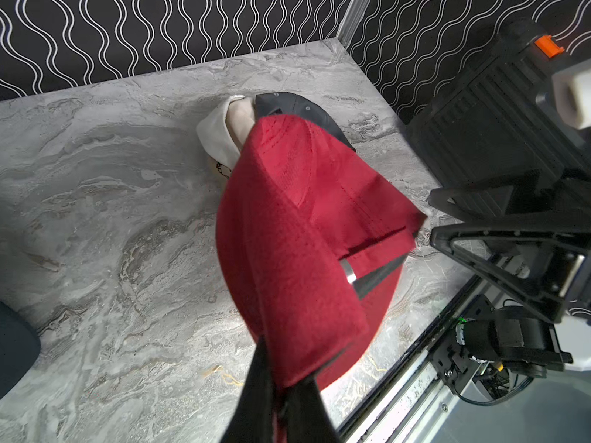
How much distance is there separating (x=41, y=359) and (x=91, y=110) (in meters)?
0.380

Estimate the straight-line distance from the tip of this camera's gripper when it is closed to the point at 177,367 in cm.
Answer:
33.1

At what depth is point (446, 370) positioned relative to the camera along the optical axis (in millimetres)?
461

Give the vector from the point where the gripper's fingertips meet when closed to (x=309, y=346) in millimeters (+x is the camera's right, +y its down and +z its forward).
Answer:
(9, -11, -22)

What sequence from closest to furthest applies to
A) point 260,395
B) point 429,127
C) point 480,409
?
point 260,395 < point 480,409 < point 429,127

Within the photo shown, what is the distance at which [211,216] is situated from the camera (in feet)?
1.424

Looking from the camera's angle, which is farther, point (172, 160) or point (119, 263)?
point (172, 160)

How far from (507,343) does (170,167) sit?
62.0 cm

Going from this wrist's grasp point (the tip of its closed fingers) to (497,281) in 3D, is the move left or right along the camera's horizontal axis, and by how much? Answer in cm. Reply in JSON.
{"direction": "right", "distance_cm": 15.1}

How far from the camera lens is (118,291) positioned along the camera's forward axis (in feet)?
1.157

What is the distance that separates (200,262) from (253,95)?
375 mm

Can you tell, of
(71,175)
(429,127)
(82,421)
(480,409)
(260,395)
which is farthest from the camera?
(429,127)

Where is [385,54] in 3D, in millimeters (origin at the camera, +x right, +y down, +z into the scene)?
(259, -458, 716)

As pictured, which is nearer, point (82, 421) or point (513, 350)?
point (82, 421)

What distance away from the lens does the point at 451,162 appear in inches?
23.40

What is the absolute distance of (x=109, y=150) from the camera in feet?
1.358

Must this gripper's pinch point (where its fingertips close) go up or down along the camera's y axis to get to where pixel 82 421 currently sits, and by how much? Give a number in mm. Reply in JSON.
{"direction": "down", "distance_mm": 182}

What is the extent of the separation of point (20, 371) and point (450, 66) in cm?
92.4

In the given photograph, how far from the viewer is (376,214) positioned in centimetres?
22.4

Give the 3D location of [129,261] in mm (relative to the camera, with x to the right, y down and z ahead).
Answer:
(-255, 58, 370)

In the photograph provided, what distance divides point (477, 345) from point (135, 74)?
0.819 meters

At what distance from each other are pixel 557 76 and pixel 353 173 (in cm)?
48.0

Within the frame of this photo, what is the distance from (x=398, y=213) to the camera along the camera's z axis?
23.1 centimetres

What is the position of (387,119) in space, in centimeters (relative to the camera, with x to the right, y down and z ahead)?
(24.9, -26.3, 67.9)

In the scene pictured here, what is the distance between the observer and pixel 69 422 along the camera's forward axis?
0.295 m

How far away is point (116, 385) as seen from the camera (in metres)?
0.319

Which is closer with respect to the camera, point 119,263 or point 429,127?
point 119,263
